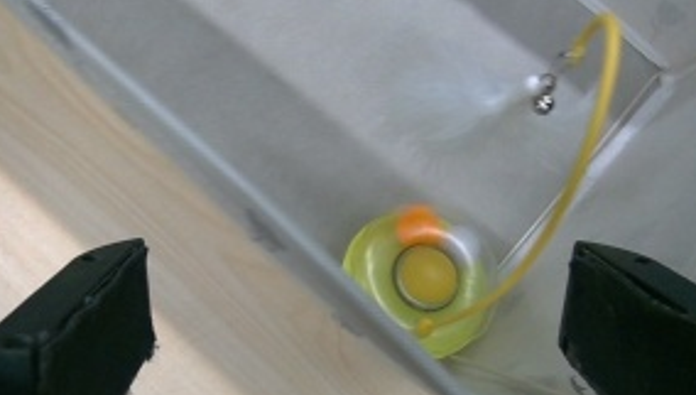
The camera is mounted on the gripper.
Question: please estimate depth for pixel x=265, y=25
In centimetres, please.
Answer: Approx. 37.3 centimeters

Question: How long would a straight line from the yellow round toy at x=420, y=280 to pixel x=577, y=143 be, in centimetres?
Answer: Approx. 16.0 centimeters

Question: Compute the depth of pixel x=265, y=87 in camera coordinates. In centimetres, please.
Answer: Approx. 36.5 centimeters

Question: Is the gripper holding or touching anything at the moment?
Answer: No, its two dark fingers are apart with nothing gripped between them.

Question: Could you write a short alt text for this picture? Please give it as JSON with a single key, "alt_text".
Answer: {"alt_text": "Two dark gripper fingers above a grey bin containing a round yellow-green toy with a curved yellow wand, a white feather and small silver bells."}

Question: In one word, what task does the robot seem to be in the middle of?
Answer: Picking

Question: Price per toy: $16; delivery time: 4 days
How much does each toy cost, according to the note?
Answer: $16 per toy

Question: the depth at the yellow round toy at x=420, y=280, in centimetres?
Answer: Approx. 29.0 centimeters

